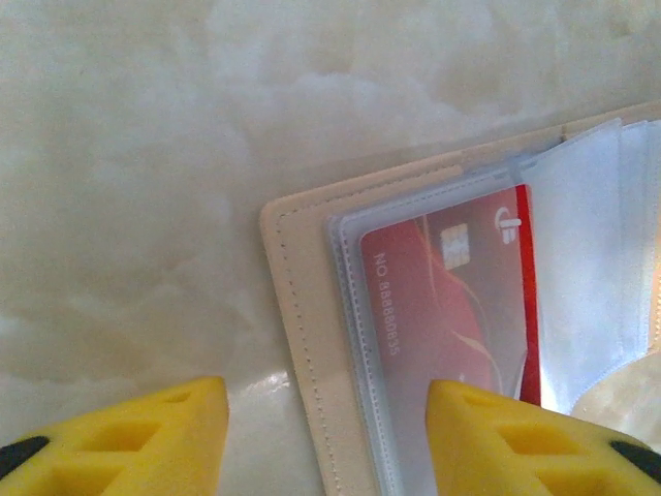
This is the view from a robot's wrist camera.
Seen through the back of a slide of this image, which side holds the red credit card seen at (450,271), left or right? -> Left.
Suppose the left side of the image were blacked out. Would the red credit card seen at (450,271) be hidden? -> No.
